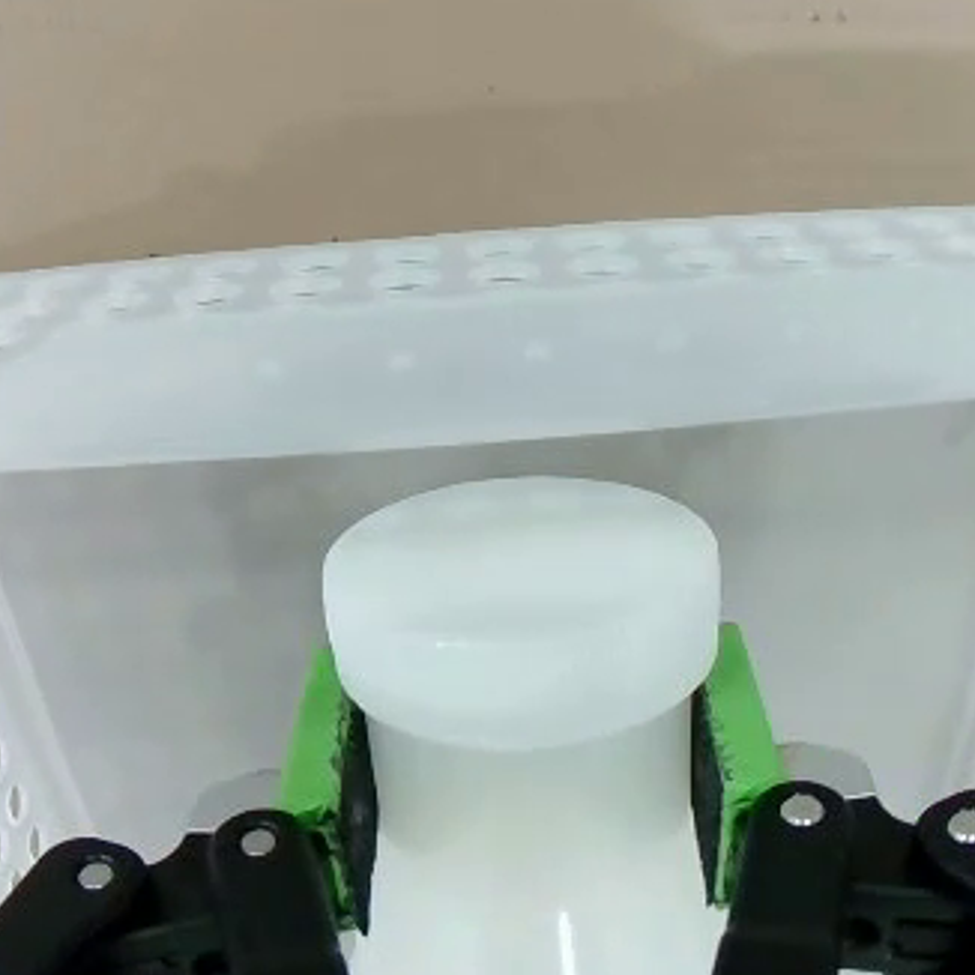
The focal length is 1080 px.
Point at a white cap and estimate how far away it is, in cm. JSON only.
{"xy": [533, 611], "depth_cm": 12.5}
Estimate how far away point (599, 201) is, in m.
0.15
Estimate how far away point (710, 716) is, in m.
0.13
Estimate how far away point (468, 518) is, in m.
0.14
